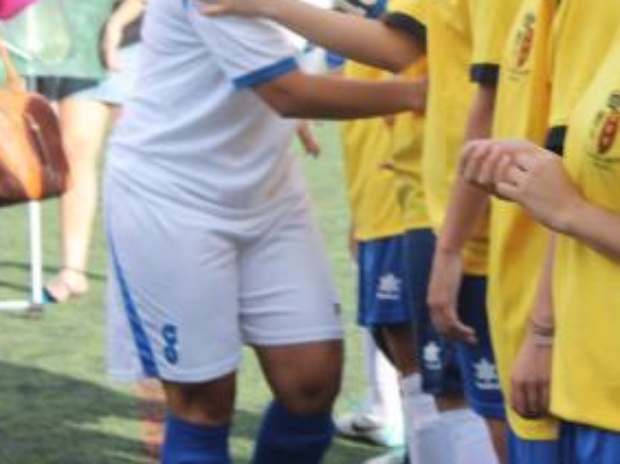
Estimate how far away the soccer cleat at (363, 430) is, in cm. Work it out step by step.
Edge pixels: (335, 428), (398, 443)
Physical size ~ 18.3 cm
Apparent size = sqrt((398 - 335)**2 + (443 - 428)**2) = 65 px
Focal length ~ 2390 px
Distance from the camera = focal length * physical size / apparent size = 2390 * 18.3 / 65 = 672.9 cm
